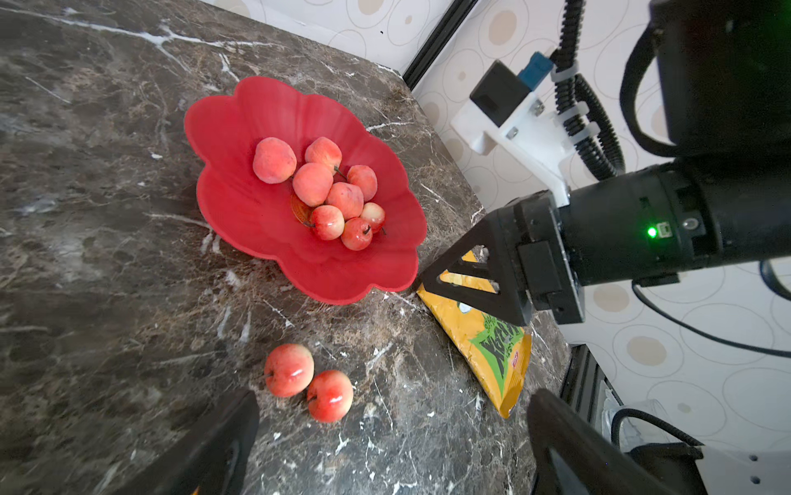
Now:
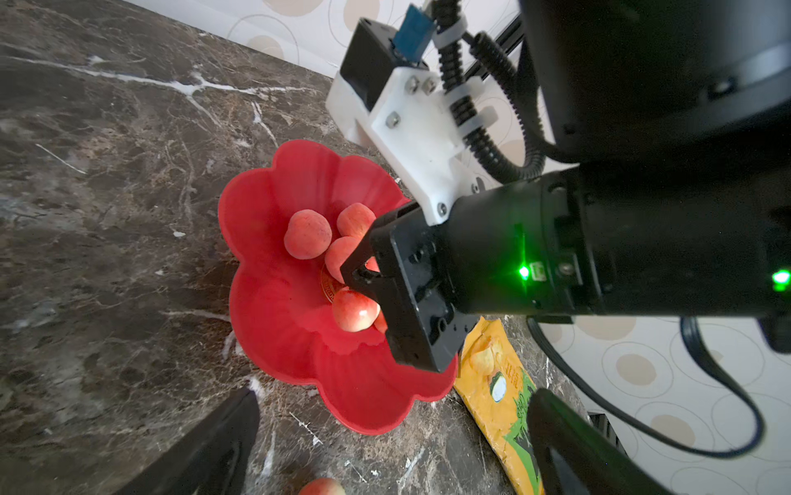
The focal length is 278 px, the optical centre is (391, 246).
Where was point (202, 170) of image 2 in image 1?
[175, 107]
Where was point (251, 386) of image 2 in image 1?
[228, 277]
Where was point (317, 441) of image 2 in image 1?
[289, 323]
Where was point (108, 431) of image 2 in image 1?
[107, 292]
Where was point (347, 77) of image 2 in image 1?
moved
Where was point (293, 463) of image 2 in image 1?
[268, 336]
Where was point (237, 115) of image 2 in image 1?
[205, 64]
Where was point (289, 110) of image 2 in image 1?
[257, 62]
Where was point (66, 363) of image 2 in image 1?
[69, 241]
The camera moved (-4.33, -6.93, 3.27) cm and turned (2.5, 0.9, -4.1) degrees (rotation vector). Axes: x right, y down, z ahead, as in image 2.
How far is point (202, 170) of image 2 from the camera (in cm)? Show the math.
Same point in image 1: (175, 107)
Lens distortion: small, but non-square pixels can throw off triangulation
Depth by eye ≈ 24.4 cm
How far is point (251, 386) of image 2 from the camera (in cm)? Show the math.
Same point in image 1: (228, 277)
Lens distortion: small, but non-square pixels can throw off triangulation
Depth by eye ≈ 19.8 cm
